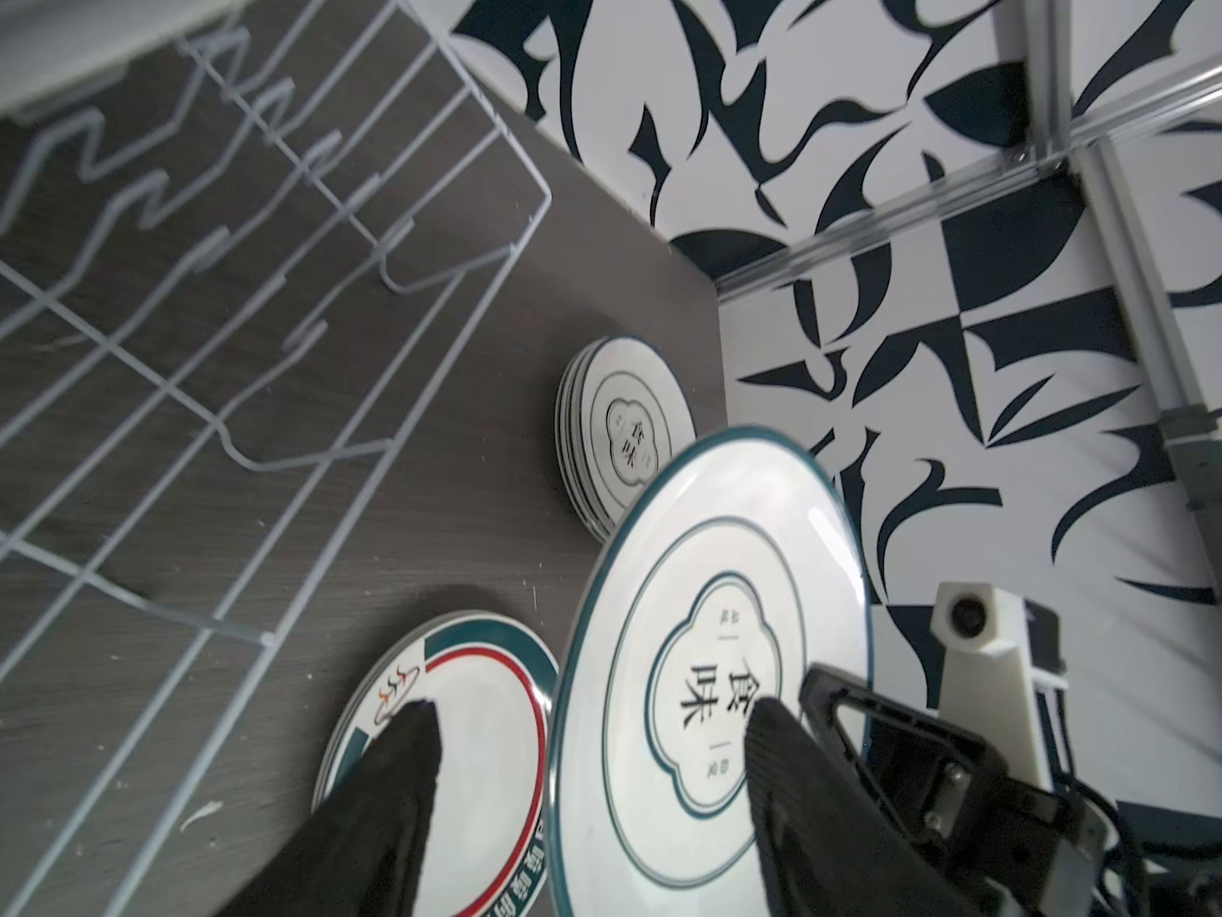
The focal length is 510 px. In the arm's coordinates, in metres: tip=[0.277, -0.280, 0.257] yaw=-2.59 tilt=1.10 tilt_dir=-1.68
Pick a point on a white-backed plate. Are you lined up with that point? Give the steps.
White-backed plate: at (728, 594)
Going straight down, the gripper lands at: (583, 731)
Offset right in the image ~ 0.104 m
Offset up in the image ~ 0.026 m
Image right, in the arm's axes = (cos(yaw), sin(yaw)) = (cos(-2.59), sin(-2.59)) = (-0.852, -0.524)
Image up, in the arm's axes = (-sin(yaw), cos(yaw)) = (0.524, -0.852)
Move = offset right * image right + offset up * image up = 0.104 * (-0.852, -0.524) + 0.026 * (0.524, -0.852) = (-0.075, -0.077) m
Target = tip + move = (0.277, -0.280) + (-0.075, -0.077) = (0.202, -0.357) m
Length of the move = sqrt((-0.075)**2 + (-0.077)**2) = 0.107 m
Lined up (within 0.02 m)? 0.107 >= 0.02, so no
